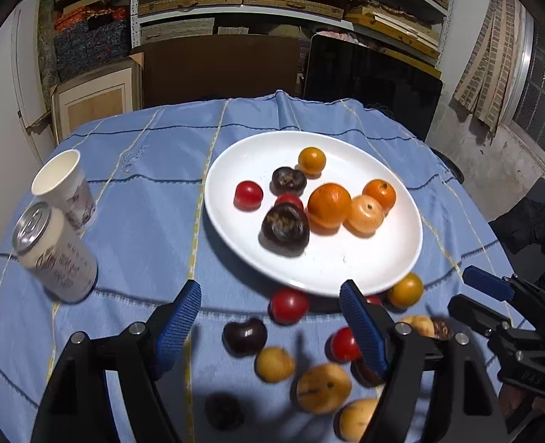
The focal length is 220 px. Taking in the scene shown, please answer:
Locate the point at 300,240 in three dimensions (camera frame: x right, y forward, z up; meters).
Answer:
(0.024, 0.195, -0.017)

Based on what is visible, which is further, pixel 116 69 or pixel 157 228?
pixel 116 69

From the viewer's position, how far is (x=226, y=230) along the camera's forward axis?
0.193m

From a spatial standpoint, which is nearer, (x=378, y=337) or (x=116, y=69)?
(x=378, y=337)

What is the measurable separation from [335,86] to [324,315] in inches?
47.63

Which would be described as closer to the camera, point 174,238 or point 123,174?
point 174,238

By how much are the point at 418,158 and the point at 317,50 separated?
0.876m

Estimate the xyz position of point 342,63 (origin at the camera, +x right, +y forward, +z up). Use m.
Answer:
(0.369, 0.923, 0.830)

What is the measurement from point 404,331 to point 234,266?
6.38 inches

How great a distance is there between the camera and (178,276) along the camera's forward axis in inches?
7.46

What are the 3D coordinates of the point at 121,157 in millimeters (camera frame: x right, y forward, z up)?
(-248, 299, 107)

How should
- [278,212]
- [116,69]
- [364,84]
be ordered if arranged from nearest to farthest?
1. [278,212]
2. [116,69]
3. [364,84]

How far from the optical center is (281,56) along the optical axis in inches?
36.87

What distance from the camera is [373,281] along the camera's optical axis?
18.5 centimetres

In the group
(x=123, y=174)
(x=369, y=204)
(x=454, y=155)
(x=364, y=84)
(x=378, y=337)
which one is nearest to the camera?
(x=378, y=337)

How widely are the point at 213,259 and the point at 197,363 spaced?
0.323 ft

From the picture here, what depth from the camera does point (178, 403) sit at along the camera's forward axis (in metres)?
0.118

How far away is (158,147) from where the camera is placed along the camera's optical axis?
1.067ft

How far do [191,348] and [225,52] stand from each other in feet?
3.967

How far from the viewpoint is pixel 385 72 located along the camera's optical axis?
949 mm

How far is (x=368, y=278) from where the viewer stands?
0.195 meters

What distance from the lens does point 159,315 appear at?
0.259ft

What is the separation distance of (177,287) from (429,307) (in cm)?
26.3
